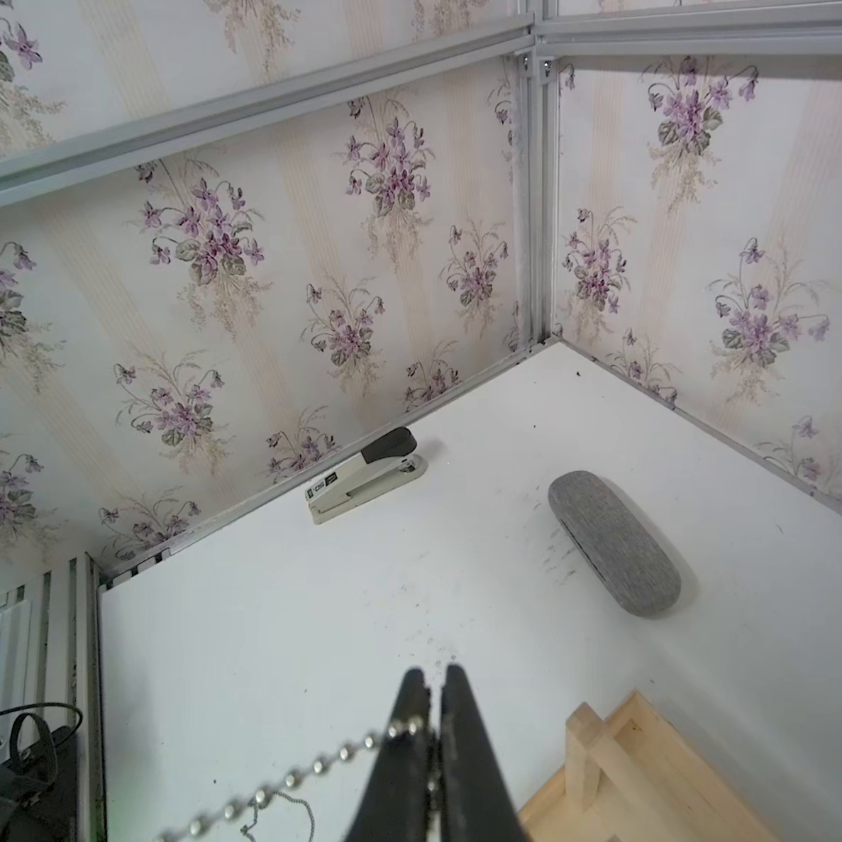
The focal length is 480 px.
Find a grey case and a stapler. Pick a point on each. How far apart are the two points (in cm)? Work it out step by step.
Grey case: pixel (640, 577), depth ≈ 43.5 cm
Stapler: pixel (385, 465), depth ≈ 58.9 cm
Offset in the image plane ≈ 25.8 cm
Depth offset = 58.9 − 43.5 = 15.4 cm
Distance = √(offset in the image plane² + depth offset²) = √(25.8² + 15.4²) = 30.0 cm
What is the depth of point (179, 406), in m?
0.592
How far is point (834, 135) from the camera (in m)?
0.405
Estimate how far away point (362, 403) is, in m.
0.735
